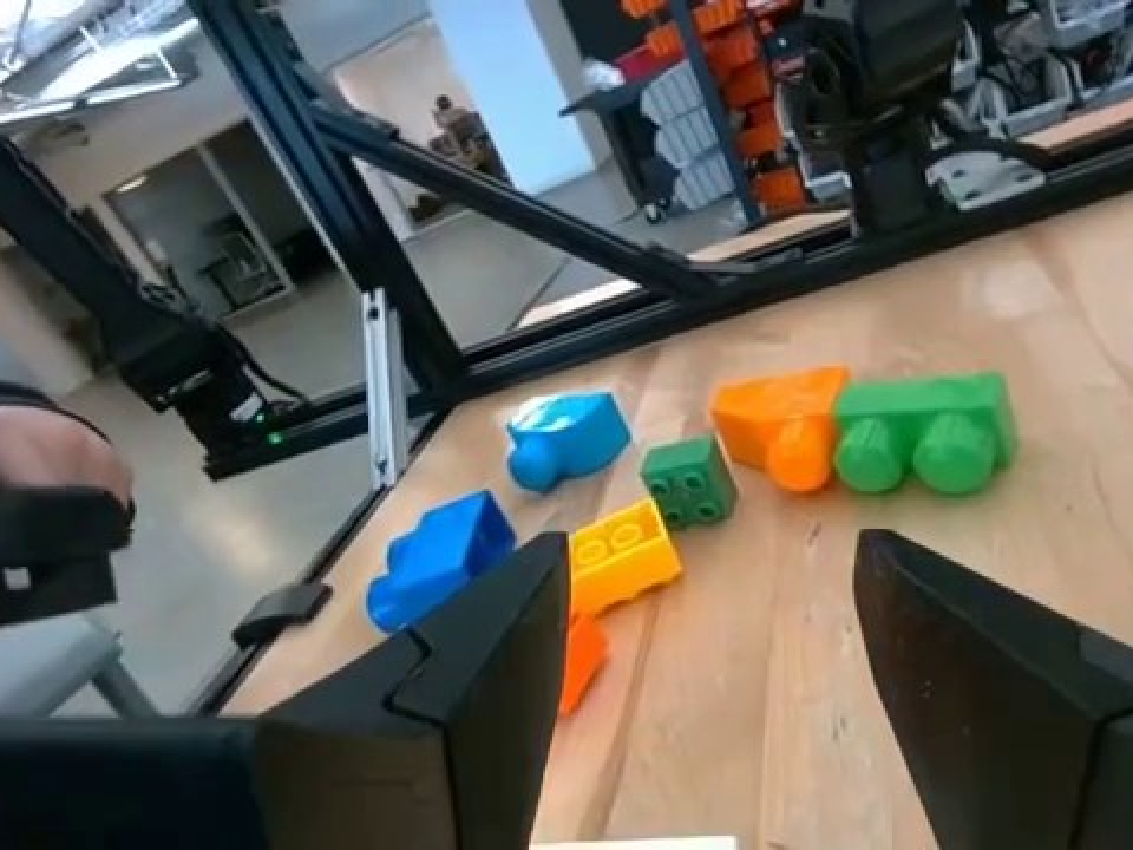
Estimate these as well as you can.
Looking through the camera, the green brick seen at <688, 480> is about 32 centimeters away.
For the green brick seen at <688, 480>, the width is 3 centimeters.
